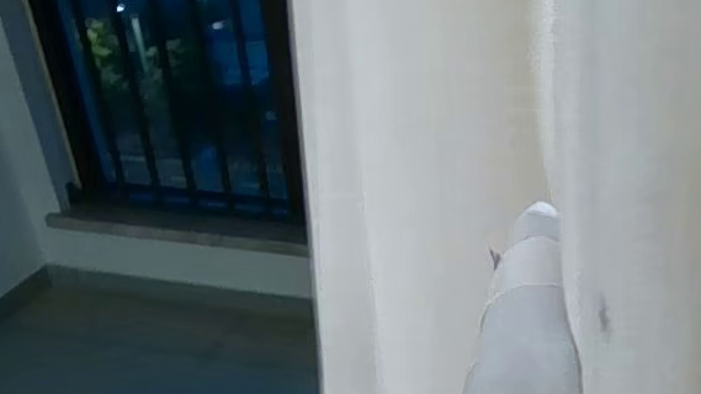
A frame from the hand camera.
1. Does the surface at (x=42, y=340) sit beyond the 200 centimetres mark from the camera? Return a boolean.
True
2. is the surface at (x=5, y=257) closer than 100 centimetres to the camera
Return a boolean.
False
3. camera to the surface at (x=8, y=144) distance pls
Roughly 254.3 centimetres
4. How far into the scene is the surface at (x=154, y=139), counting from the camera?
Roughly 252.6 centimetres
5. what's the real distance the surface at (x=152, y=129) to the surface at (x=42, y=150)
Roughly 33.7 centimetres
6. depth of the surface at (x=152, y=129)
Roughly 251.5 centimetres
